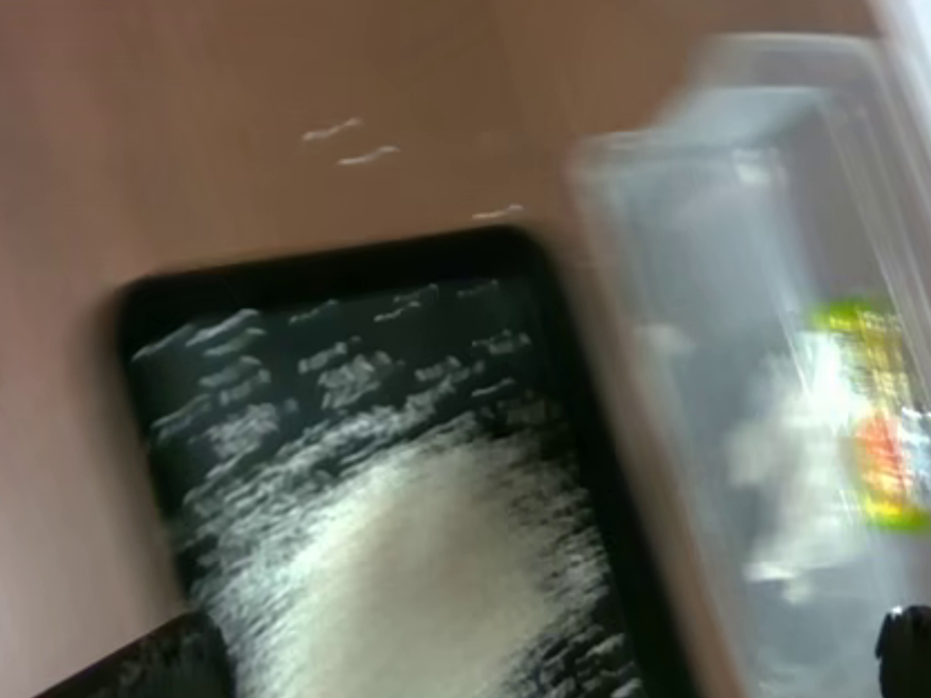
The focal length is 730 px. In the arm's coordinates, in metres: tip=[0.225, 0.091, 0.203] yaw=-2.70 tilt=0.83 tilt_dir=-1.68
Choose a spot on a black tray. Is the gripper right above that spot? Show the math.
Black tray: pixel (323, 300)
Spot straight below the gripper: (267, 588)
Error right in the picture ~ 0.012 m
Error up in the picture ~ 0.116 m
Picture right, in the arm's axes = (cos(yaw), sin(yaw)) = (cos(-2.70), sin(-2.70)) = (-0.904, -0.427)
Picture up, in the arm's axes = (-sin(yaw), cos(yaw)) = (0.427, -0.904)
Move = error right * picture right + error up * picture up = 0.012 * (-0.904, -0.427) + 0.116 * (0.427, -0.904) = (0.039, -0.110) m
New position = tip + move = (0.225, 0.091) + (0.039, -0.110) = (0.264, -0.019) m
Distance to move = sqrt(0.039**2 + (-0.110)**2) = 0.117 m
Lined up (within 0.02 m)? 0.117 >= 0.02, so no
